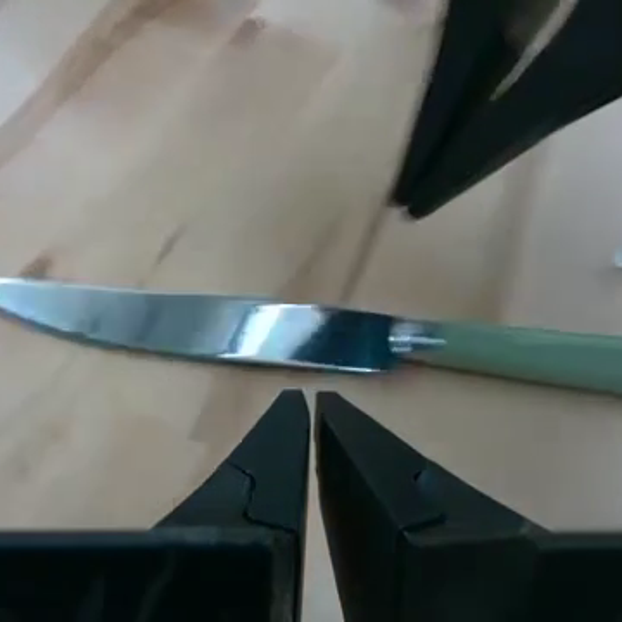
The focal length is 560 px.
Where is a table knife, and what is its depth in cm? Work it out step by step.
Position in the image: (227, 329)
Endpoints: (371, 372), (377, 313)
Size in pixels = √((377 - 371)² + (372 - 313)²) = 59 px
True size ≈ 1.7 cm
Depth = focal length · true size / size in pixels = 560 · 1.7 / 59 = 16.1 cm
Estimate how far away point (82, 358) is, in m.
0.149
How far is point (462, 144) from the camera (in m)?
0.141
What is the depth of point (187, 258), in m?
0.169
